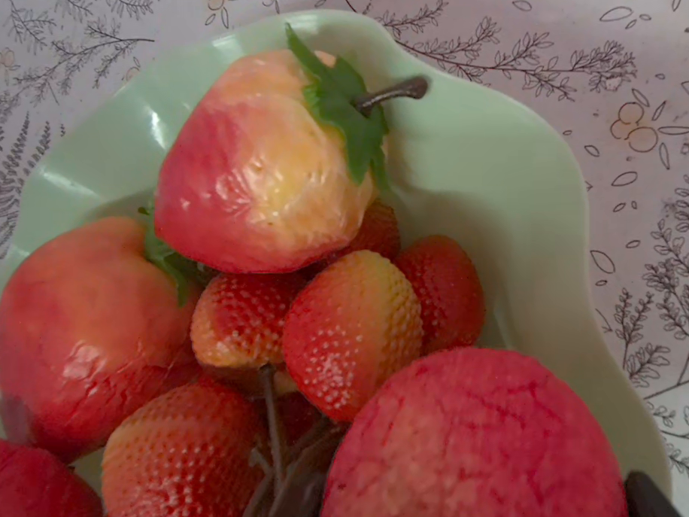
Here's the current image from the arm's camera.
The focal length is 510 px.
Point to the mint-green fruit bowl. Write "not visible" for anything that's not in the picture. (x=465, y=144)
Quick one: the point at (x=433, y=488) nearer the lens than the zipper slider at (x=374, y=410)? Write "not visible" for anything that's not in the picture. not visible
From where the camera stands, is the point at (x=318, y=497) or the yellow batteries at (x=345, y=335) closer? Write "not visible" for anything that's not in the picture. not visible
